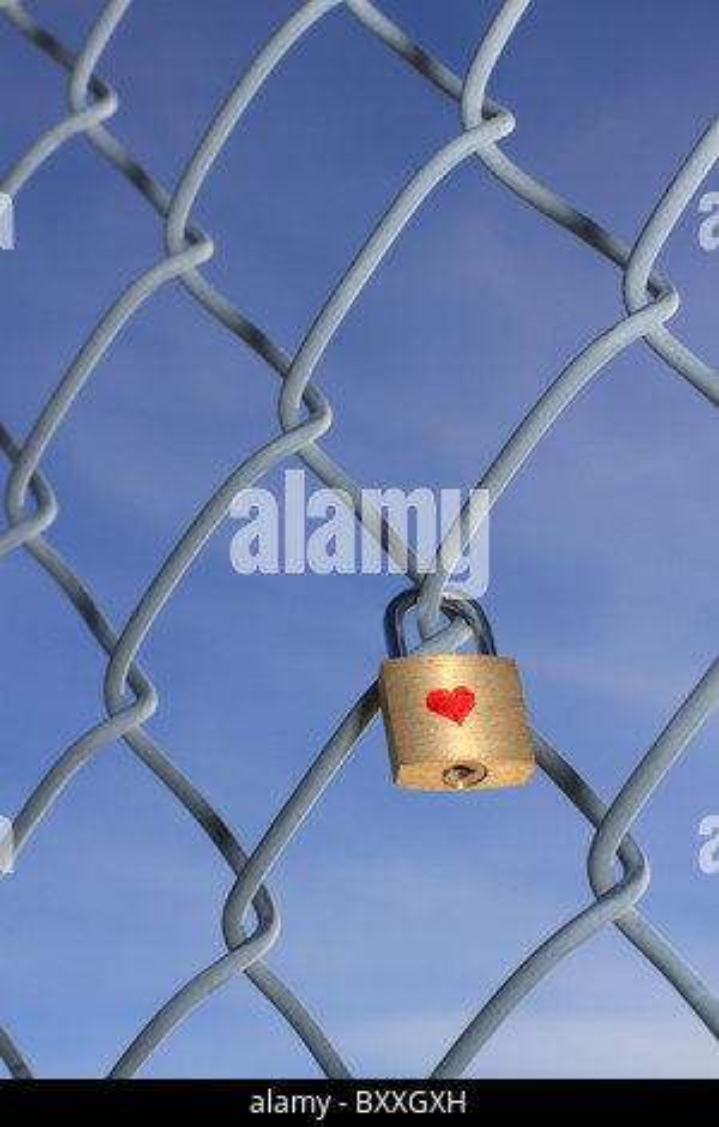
Side to side, the width of the padlock seen at (454, 710) is about 2.5 cm.
Along its longest axis, the padlock shackle seen at (449, 607) measures 1.9 cm.
In this image, the depth of the padlock seen at (454, 710) is roughly 34.5 cm.
The length of the padlock seen at (454, 710) is about 3.7 cm.
